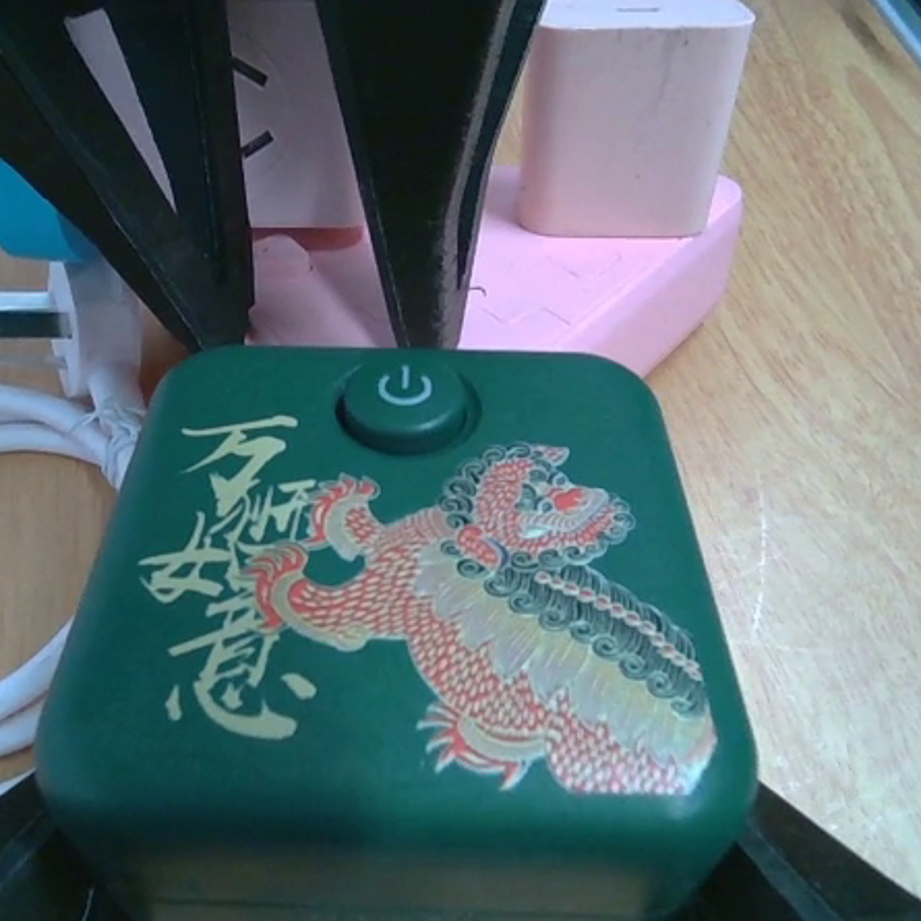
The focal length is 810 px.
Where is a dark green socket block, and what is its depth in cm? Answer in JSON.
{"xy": [394, 725], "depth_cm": 6.0}
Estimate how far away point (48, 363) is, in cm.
22.4
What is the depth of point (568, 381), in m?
0.09
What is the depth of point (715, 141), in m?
0.17
